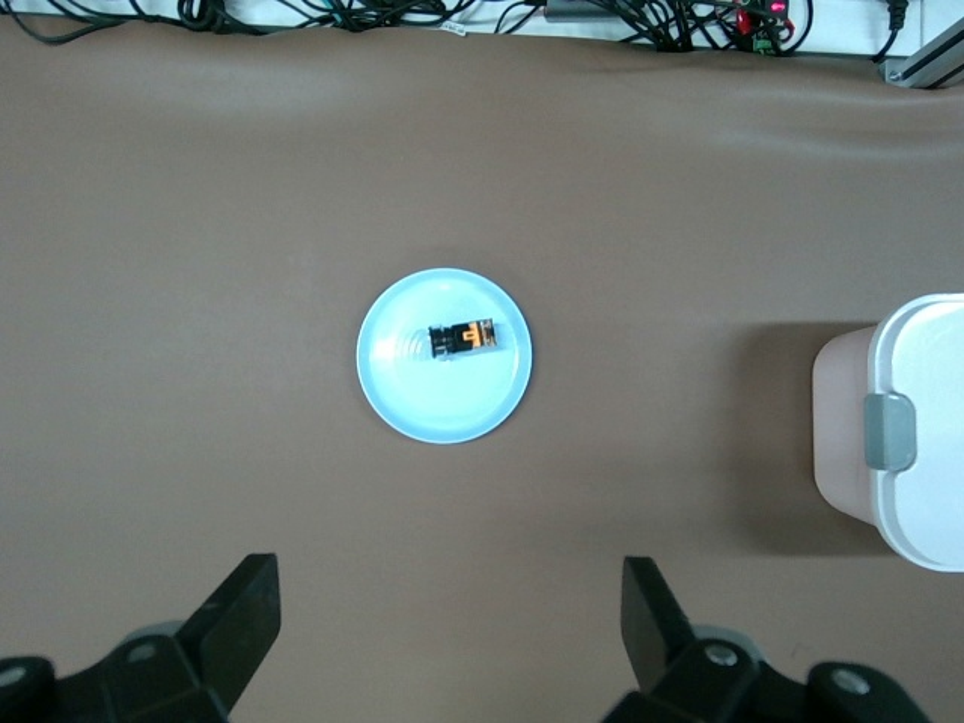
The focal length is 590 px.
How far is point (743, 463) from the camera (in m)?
0.642
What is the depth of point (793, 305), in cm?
65.0
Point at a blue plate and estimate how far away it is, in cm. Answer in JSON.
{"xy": [449, 399], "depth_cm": 63.1}
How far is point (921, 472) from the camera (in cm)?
48.8
